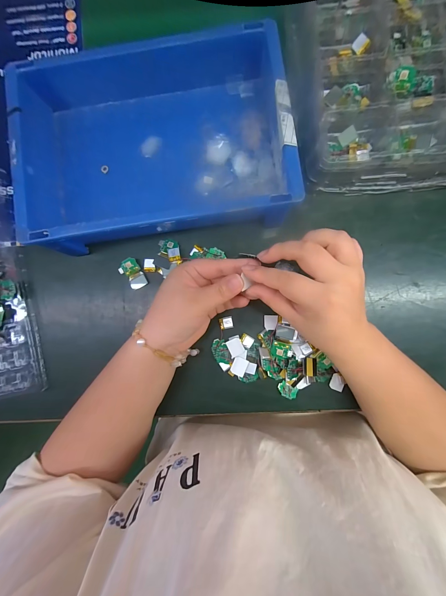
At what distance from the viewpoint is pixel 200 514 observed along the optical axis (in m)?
0.175

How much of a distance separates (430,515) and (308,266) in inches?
8.04

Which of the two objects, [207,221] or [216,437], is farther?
[207,221]

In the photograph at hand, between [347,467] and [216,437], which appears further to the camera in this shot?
[216,437]

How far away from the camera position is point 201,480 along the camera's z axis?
0.200 m

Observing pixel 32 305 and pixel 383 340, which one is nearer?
pixel 383 340

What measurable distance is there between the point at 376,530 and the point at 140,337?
234 mm

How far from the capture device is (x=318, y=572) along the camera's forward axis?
0.158m

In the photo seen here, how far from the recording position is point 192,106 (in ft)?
1.064

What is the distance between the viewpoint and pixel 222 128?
317 mm

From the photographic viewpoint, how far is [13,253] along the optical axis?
33.8 centimetres

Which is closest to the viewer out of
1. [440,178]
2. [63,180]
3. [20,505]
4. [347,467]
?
[347,467]

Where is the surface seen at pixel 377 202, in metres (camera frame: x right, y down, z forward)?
(0.201, -0.124, 0.313)

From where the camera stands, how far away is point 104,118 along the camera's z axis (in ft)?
1.092

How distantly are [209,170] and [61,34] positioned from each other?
30.8 cm

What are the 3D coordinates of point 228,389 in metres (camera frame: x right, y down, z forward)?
(0.007, 0.115, 0.312)

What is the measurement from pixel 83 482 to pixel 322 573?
0.220m

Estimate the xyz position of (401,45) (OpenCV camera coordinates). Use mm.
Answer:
(203, -286, 273)

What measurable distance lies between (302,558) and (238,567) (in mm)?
47

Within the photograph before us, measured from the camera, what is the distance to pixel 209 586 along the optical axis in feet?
0.470

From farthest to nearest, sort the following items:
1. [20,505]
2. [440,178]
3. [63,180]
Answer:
1. [63,180]
2. [440,178]
3. [20,505]

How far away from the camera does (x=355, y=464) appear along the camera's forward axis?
0.669 feet

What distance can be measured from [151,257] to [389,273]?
1.004 ft
